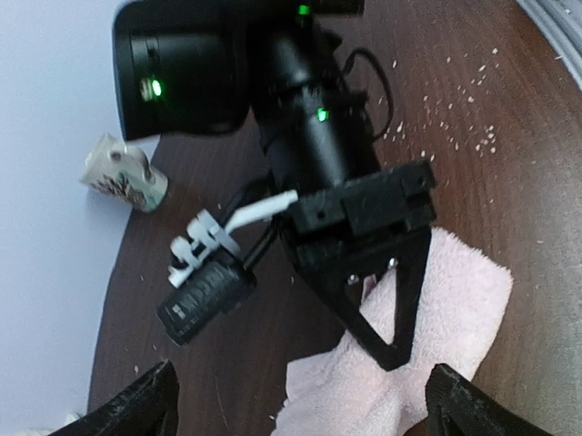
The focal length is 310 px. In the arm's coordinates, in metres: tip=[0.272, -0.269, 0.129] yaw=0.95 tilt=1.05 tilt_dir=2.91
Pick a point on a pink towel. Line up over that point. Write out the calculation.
Pink towel: at (340, 394)
Spot straight below the gripper: (386, 381)
Offset right in the image ~ -0.028 m
Offset up in the image ~ -0.007 m
Image right, in the arm's axes = (cos(yaw), sin(yaw)) = (cos(0.95), sin(0.95)) = (0.582, 0.813)
Image up, in the arm's axes = (-sin(yaw), cos(yaw)) = (-0.813, 0.582)
Move = offset right * image right + offset up * image up = -0.028 * (0.582, 0.813) + (-0.007) * (-0.813, 0.582) = (-0.011, -0.027) m
Target = tip + move = (0.272, -0.269) + (-0.011, -0.027) = (0.261, -0.296) m
Length of the move = sqrt((-0.011)**2 + (-0.027)**2) = 0.029 m
Lined up before the move (within 0.02 m)? 0.029 >= 0.02, so no
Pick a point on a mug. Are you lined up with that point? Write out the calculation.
Mug: at (120, 172)
Spot straight below the gripper: (386, 381)
Offset right in the image ~ -0.346 m
Offset up in the image ~ 0.270 m
Image right, in the arm's axes = (cos(yaw), sin(yaw)) = (cos(0.95), sin(0.95)) = (0.582, 0.813)
Image up, in the arm's axes = (-sin(yaw), cos(yaw)) = (-0.813, 0.582)
Move = offset right * image right + offset up * image up = -0.346 * (0.582, 0.813) + 0.270 * (-0.813, 0.582) = (-0.421, -0.124) m
Target = tip + move = (0.272, -0.269) + (-0.421, -0.124) = (-0.149, -0.393) m
Length of the move = sqrt((-0.421)**2 + (-0.124)**2) = 0.439 m
Lined up (within 0.02 m)? 0.439 >= 0.02, so no
